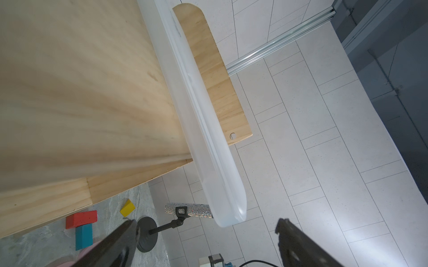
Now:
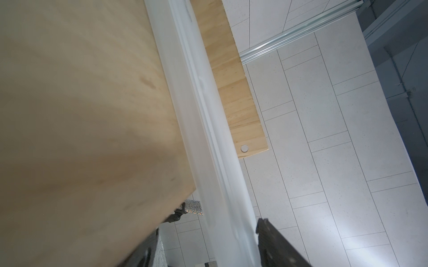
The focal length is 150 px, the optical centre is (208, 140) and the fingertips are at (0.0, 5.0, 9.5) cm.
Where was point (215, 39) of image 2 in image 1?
[202, 50]
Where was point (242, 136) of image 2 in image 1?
[230, 125]
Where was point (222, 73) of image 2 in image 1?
[210, 76]
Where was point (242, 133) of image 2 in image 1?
[230, 123]
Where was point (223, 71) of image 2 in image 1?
[210, 75]
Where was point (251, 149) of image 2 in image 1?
[238, 136]
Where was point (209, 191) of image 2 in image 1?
[202, 160]
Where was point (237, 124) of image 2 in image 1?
[225, 116]
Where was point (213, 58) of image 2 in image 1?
[202, 65]
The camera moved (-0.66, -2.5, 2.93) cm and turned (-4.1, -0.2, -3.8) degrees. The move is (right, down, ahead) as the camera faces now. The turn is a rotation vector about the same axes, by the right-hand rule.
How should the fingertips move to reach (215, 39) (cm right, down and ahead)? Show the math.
In image 1: (202, 50)
Lens distortion: small
With the camera's turn undone = (202, 50) rotated by (4.1, 0.2, 3.8) degrees = (209, 35)
Parallax in x = 209 - 215 = -6 px, too small to triangulate
Depth: about 16.7 cm
Right of the camera: about 0.8 cm
Down from the camera: about -10.6 cm
From the fingertips = (right, down, depth) - fingertips = (0.8, -10.6, 16.7) - (0.0, 5.0, 9.5) = (0.8, -15.6, 7.2) cm
Is that point where the fingertips would close? no
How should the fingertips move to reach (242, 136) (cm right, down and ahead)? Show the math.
In image 1: (230, 125)
Lens distortion: small
With the camera's turn undone = (230, 125) rotated by (4.1, 0.2, 3.8) degrees = (232, 116)
Parallax in y = 116 - 136 = -20 px
Pixels from centre = 116 - 140 = -24 px
Depth = (focal length * move down - pixels from centre * move ahead) / parallax = (150 * (-2.5) - (-24) * 2.93) / (-20) = (-375 - (-70.32)) / (-20) = -304.68 / (-20) = 15.2 cm
Right of the camera = (x - centre x) * depth / focal length = (242 - 208) * 15.2 / 150 = 3.4 cm
Down from the camera = (y - centre y) * depth / focal length = (136 - 140) * 15.2 / 150 = -0.4 cm
From the fingertips = (right, down, depth) - fingertips = (3.4, -0.4, 15.2) - (0.0, 5.0, 9.5) = (3.4, -5.4, 5.7) cm
Is that point where the fingertips would close? no
